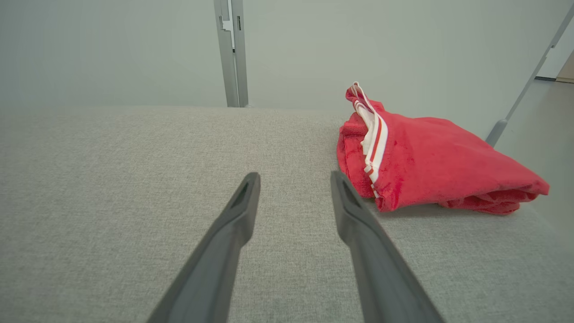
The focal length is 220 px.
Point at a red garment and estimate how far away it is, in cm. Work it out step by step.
Pixel: (415, 160)
Edges: (340, 134), (518, 208)
Size in pixels = √((518 - 340)² + (208 - 134)²) = 193 px
Actual size ≈ 21.7 cm
Distance from the camera = focal length · actual size / size in pixels = 220 · 21.7 / 193 = 24.7 cm
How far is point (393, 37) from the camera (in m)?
0.611
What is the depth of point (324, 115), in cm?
42.0
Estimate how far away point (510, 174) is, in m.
0.213
